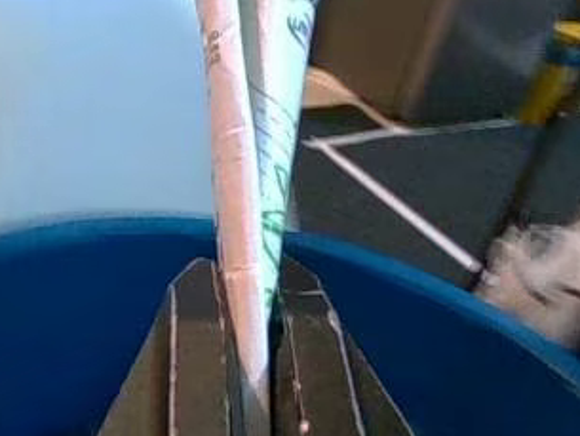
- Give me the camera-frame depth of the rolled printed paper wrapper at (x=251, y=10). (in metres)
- ~0.108 m.
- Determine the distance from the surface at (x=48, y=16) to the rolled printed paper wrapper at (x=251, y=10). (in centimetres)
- ~27.8 cm.
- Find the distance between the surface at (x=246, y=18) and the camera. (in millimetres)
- ~108 mm.
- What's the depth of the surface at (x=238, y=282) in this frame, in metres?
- ~0.089 m.
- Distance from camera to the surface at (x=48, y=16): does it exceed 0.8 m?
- Nope.
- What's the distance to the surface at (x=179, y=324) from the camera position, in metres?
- ~0.085 m.
